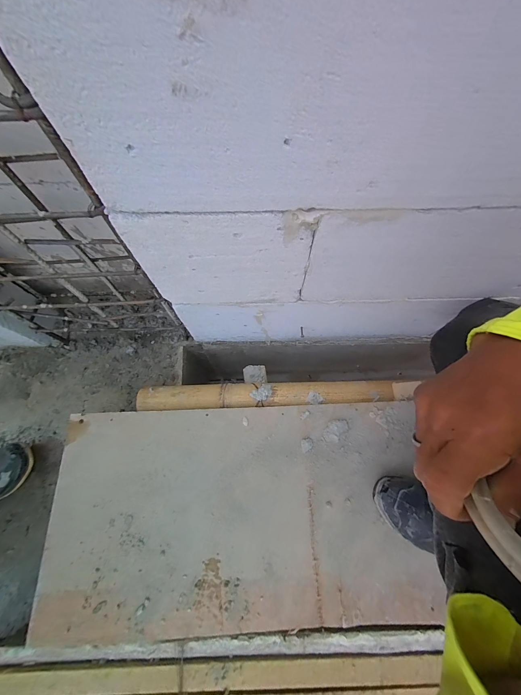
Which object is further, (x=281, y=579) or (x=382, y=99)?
(x=281, y=579)

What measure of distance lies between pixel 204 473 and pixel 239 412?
136mm

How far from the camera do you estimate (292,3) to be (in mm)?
168

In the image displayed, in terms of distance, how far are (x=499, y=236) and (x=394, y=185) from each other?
19.4cm

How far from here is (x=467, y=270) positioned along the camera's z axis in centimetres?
42.3

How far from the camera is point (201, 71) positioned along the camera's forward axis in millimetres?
196

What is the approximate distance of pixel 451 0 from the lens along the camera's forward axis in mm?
167

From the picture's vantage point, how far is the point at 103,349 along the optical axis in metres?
0.699

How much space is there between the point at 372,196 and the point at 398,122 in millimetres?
67

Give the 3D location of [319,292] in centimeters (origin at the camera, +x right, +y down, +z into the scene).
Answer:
(10.4, -9.4, 47.1)

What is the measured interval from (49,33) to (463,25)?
0.850 ft

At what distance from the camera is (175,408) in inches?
22.39

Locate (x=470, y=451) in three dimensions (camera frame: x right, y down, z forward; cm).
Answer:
(11.7, 5.8, 14.0)

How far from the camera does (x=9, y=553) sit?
0.533m

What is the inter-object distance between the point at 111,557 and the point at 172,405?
282 millimetres

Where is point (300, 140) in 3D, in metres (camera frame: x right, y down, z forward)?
(0.034, -0.176, 0.236)

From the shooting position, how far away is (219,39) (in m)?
0.183

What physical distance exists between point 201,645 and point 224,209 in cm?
67.2

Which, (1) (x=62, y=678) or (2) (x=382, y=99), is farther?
(1) (x=62, y=678)

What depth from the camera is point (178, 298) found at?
18.79 inches

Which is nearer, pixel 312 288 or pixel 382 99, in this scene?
pixel 382 99
